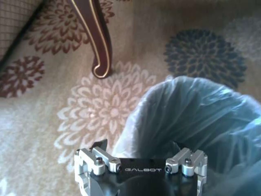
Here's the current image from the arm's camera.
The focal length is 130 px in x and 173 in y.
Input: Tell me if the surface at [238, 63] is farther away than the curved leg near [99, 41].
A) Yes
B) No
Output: A) Yes
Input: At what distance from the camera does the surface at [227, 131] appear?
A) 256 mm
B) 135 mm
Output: A) 256 mm
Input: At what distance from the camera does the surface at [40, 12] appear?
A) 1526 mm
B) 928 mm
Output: B) 928 mm
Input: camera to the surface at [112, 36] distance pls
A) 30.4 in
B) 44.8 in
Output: A) 30.4 in
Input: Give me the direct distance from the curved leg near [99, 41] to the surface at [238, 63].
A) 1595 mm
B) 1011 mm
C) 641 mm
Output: C) 641 mm
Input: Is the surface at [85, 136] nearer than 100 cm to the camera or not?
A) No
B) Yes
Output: B) Yes
